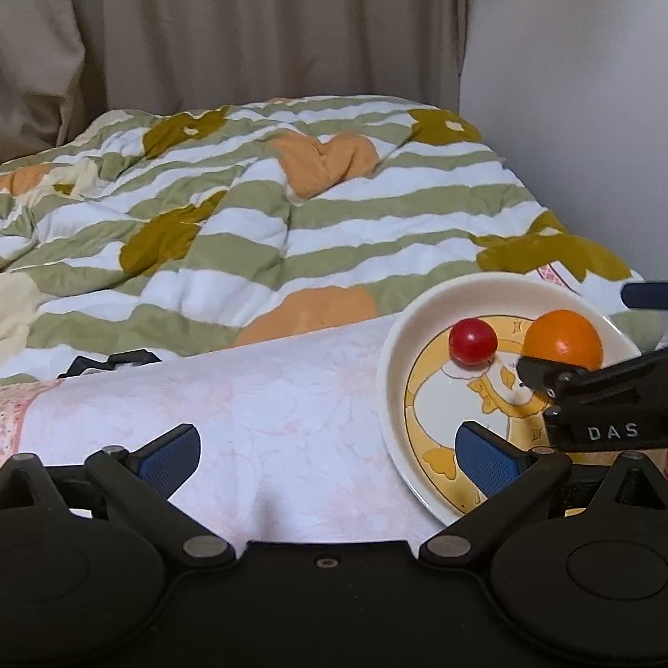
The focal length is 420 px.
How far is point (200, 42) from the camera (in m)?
0.957
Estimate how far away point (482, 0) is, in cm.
79.9
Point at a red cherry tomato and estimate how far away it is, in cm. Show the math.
Location: (471, 339)
Endpoints: (473, 317), (473, 364)
Size in the image = 364 - 317 = 47 px
True size ≈ 3.1 cm
Distance from the camera = focal length * true size / size in the image = 420 * 3.1 / 47 = 27.7 cm
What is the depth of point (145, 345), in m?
0.467
